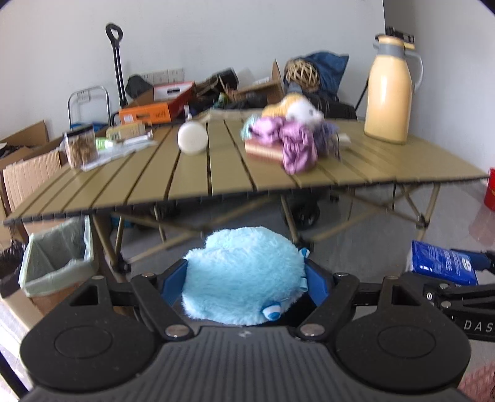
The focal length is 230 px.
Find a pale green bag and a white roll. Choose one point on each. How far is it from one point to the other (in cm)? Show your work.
Pale green bag: at (57, 257), depth ≈ 51.1 cm
White roll: at (192, 137), depth ≈ 42.8 cm
Offset across the image ≈ 54.5 cm
Depth offset = 51.1 - 42.8 = 8.3 cm
Distance = sqrt(offset across the image^2 + depth offset^2) = sqrt(54.5^2 + 8.3^2) = 55.1 cm
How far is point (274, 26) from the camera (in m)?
1.041
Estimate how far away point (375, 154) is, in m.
0.442
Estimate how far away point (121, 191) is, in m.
0.315
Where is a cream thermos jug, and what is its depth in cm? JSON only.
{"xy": [390, 92], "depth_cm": 48.6}
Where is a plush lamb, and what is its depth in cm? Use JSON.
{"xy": [297, 108], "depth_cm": 35.9}
